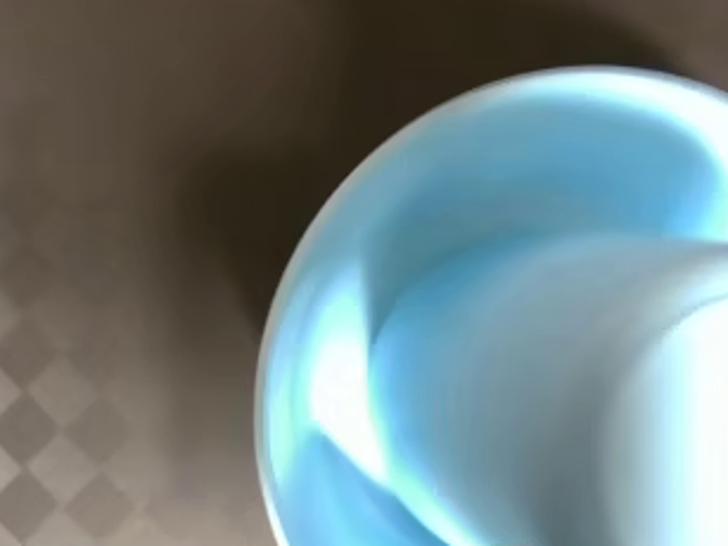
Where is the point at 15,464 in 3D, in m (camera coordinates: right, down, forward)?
(-0.079, 0.043, 0.166)

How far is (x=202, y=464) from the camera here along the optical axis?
0.173 metres

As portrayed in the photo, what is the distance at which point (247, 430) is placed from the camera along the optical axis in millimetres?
175

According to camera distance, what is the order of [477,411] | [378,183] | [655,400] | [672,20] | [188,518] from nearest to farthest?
[655,400]
[477,411]
[378,183]
[188,518]
[672,20]

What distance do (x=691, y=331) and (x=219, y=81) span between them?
0.399 feet

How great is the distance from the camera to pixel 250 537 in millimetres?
174

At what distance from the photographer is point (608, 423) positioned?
9.5 centimetres

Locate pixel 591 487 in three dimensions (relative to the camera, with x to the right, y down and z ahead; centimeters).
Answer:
(2.8, 2.6, 9.6)

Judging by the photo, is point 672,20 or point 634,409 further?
point 672,20

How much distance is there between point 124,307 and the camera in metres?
0.172

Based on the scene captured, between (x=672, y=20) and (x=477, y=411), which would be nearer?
(x=477, y=411)

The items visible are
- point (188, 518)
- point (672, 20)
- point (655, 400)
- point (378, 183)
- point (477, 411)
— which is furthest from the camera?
point (672, 20)

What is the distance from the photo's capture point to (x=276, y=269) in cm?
17.8

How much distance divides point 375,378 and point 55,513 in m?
0.080

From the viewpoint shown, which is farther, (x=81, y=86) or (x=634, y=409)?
(x=81, y=86)

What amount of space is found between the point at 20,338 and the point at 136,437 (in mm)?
35

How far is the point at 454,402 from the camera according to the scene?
4.95 inches

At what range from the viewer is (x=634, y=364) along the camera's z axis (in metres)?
0.096

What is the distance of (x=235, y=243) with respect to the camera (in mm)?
177

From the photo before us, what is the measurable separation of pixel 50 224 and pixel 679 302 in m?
0.133

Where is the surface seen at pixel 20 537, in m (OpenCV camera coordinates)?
(-0.078, 0.060, 0.165)

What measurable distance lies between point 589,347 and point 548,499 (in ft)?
0.067

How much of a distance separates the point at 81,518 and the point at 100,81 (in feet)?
0.329
